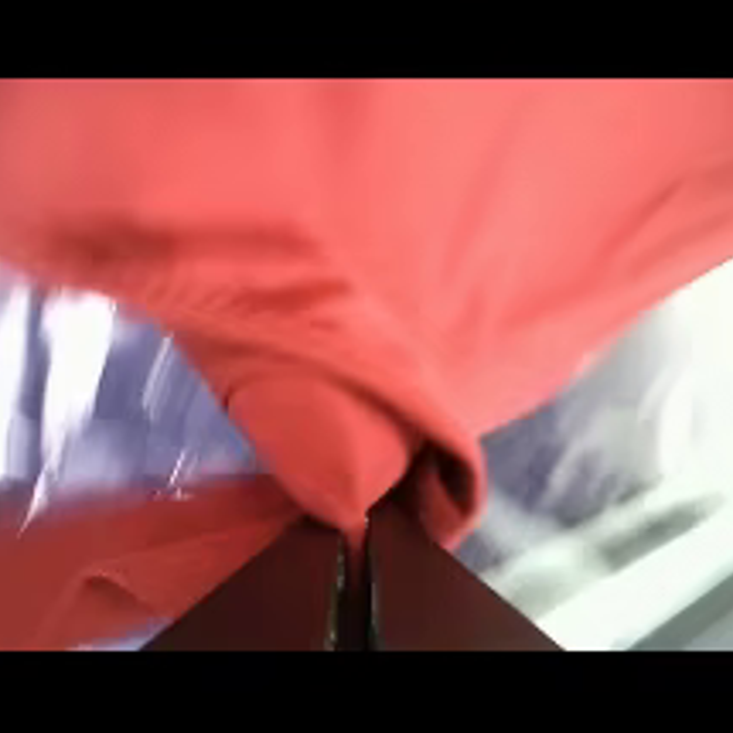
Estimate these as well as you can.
Say whether pixel (73, 506) is located less than 49cm from the camera that shot this.
A: No
B: Yes
B
Pixel (540, 475) — depth?
A: 75.1cm
B: 129.4cm
C: 43.6cm
C
Could you work out the distance between pixel (86, 325) and pixel (73, 506)?
A: 3.1cm
B: 6.6cm
B
What's the camera's distance to pixel (155, 404)?
A: 14.0cm
B: 30.1cm
B
